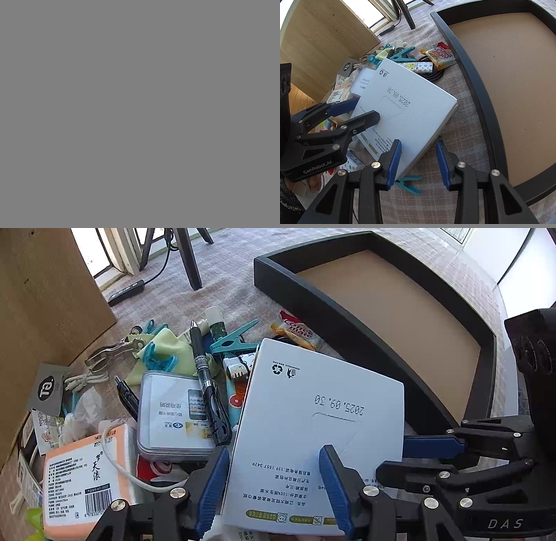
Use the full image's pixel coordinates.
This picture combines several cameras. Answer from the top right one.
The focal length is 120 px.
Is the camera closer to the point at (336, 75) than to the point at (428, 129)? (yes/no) no
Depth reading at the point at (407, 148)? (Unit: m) 0.12 m
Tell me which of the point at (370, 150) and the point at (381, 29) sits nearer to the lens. the point at (370, 150)
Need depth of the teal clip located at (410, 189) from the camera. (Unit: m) 0.15 m
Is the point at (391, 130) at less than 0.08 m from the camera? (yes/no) no
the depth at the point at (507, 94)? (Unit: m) 0.13 m
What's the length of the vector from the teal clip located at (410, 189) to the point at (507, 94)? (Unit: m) 0.20 m
